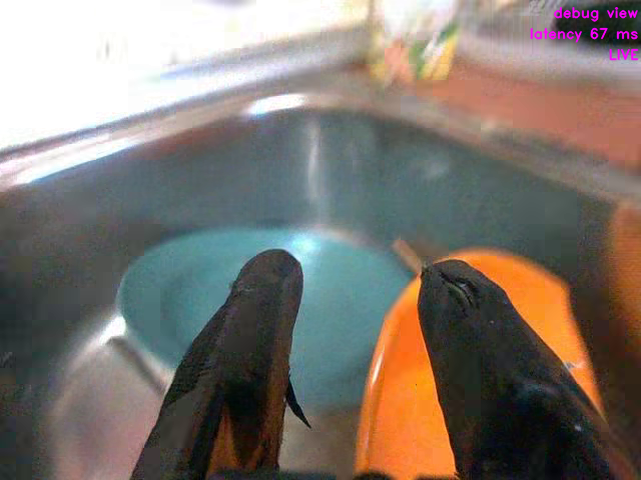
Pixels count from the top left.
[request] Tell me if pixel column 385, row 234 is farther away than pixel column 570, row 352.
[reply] yes
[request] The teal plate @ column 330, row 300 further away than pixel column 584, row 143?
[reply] yes
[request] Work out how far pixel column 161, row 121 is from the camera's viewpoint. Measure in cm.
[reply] about 32 cm
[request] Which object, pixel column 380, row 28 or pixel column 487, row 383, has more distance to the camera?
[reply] pixel column 380, row 28
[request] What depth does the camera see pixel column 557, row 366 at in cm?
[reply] about 6 cm
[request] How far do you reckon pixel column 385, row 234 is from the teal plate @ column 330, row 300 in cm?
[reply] about 8 cm
